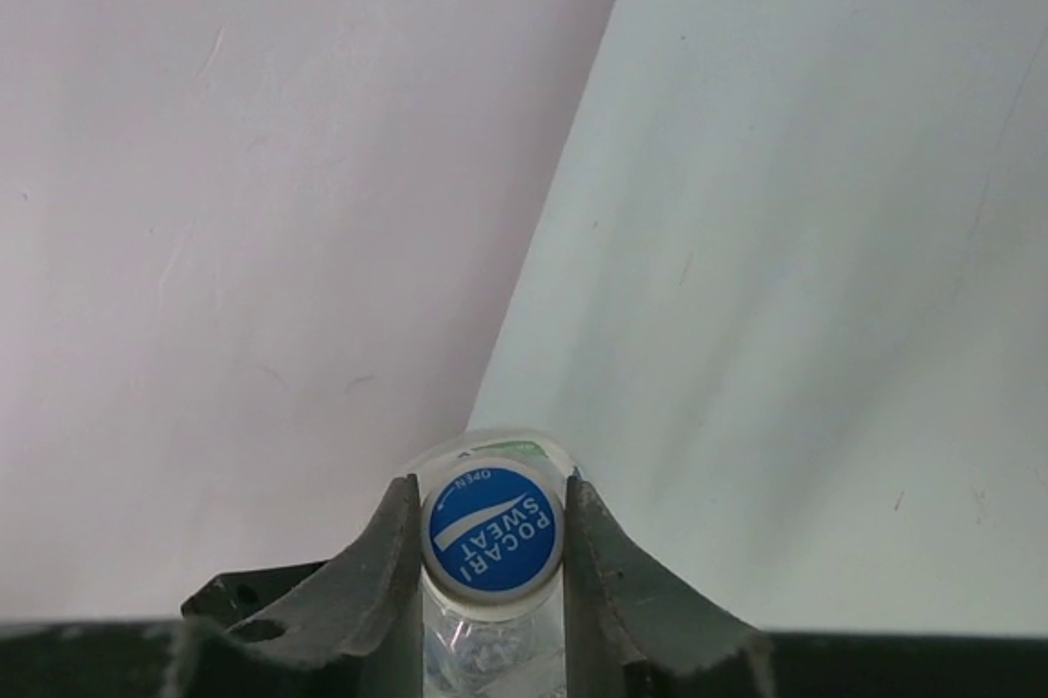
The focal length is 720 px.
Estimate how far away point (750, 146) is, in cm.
50.8
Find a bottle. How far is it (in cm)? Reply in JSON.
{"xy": [493, 483], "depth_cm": 13.7}
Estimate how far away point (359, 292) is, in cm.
75.5
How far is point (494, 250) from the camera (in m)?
0.802
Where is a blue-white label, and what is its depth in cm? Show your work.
Pixel: (493, 520)
Endpoints: (448, 486), (536, 573)
Size in pixels = sqrt((536 - 448)^2 + (573 - 486)^2) = 124 px
Real size: about 2.3 cm
Distance from the camera = focal length * real size / size in pixels = 720 * 2.3 / 124 = 13.4 cm
